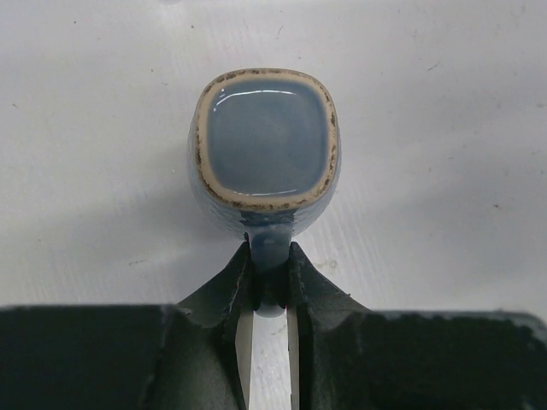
The distance separating the grey-blue cup seen at <265, 149> and point <334, 302> is roughly 0.05 m.
Looking through the camera, point <202, 266> is about 0.19 m away.
From the lens, point <147, 66> is about 0.20 m away.
The distance between the lens and the grey-blue cup seen at <265, 149> is 0.10 m.
